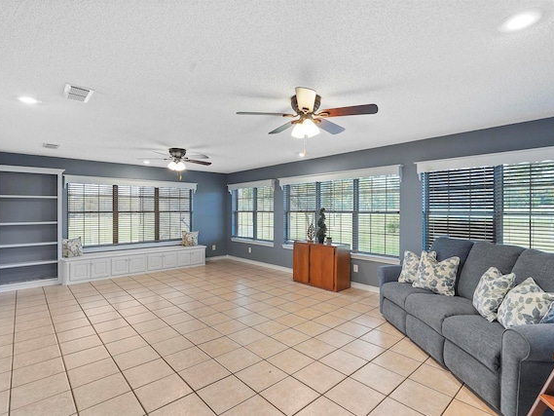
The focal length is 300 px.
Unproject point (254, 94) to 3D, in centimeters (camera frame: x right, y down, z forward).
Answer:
(-20, -102, 267)

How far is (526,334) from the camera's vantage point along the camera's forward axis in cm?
192

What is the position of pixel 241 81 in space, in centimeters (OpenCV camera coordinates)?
(-28, -102, 240)

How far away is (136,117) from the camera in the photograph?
3.37 metres

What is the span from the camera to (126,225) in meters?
7.02

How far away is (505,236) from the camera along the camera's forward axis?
3671 millimetres

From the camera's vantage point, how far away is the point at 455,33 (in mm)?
1733

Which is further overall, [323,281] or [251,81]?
[323,281]

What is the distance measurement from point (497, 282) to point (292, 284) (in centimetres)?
355

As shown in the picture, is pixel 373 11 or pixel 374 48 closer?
pixel 373 11

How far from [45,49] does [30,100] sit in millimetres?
1252

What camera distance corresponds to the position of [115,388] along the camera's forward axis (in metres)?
2.45

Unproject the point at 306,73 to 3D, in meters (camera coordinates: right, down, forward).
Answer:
(0.22, -1.02, 2.23)

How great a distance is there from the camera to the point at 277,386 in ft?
8.05

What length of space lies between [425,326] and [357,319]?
108 centimetres

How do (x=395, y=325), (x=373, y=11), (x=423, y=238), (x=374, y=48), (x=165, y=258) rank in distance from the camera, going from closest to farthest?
1. (x=373, y=11)
2. (x=374, y=48)
3. (x=395, y=325)
4. (x=423, y=238)
5. (x=165, y=258)

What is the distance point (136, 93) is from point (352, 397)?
3.14 metres

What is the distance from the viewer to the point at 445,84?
96.0 inches

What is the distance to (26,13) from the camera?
1594mm

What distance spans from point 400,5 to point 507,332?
7.27 feet

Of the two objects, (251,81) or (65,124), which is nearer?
(251,81)

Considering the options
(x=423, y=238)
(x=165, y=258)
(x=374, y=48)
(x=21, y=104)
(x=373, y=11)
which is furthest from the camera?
(x=165, y=258)

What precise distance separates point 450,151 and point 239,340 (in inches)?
148
